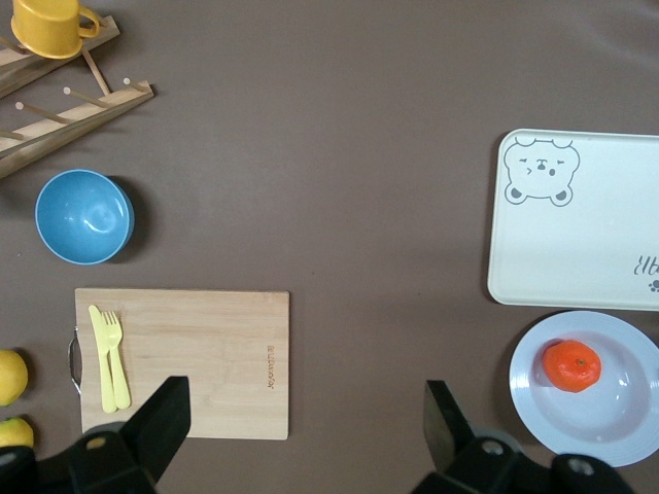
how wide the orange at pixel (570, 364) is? 0.079 m
